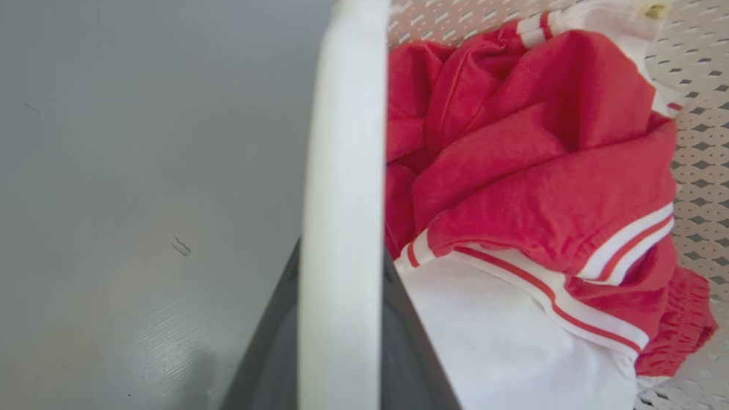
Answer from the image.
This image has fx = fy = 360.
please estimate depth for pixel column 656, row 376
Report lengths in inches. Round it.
7 in

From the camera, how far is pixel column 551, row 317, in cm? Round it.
16 cm

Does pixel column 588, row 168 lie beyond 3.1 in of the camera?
yes

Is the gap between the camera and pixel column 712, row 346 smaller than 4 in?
no

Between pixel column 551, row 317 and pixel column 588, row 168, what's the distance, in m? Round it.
0.07 m

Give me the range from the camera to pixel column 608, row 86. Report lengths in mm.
141 mm

